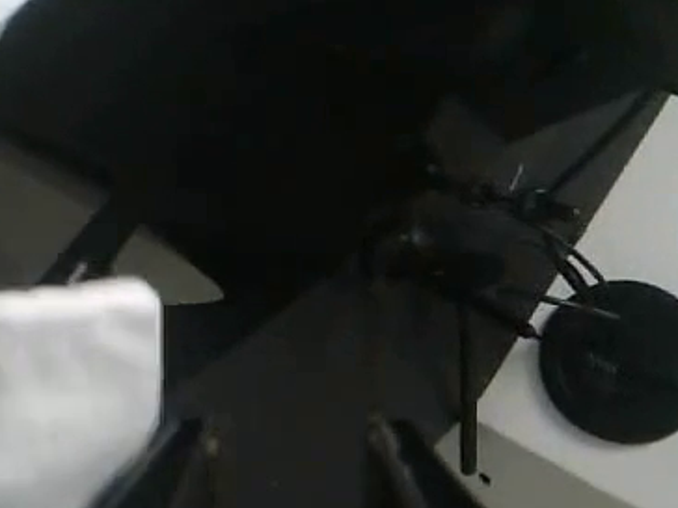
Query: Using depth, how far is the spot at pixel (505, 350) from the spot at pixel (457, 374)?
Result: The distance is about 0.035m.
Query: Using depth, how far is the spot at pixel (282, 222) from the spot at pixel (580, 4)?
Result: The distance is about 0.124m.
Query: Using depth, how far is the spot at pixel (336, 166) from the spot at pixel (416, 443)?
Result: The distance is about 0.221m.
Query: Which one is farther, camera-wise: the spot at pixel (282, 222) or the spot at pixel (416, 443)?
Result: The spot at pixel (282, 222) sits farther back.
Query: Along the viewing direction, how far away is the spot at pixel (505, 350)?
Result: About 0.413m from the camera.
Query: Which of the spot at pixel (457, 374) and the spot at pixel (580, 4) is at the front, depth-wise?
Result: the spot at pixel (580, 4)
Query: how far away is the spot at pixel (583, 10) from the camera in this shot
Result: That's 0.256m.
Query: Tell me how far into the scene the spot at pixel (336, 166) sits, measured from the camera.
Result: I'd say 0.324m.
